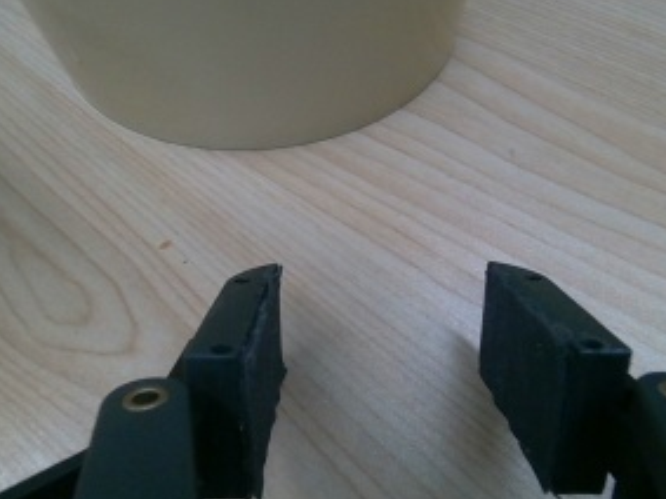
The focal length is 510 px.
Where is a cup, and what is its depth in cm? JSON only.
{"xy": [222, 67], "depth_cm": 11.9}
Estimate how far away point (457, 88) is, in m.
0.156
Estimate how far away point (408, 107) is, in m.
0.152
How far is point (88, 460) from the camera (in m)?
0.053
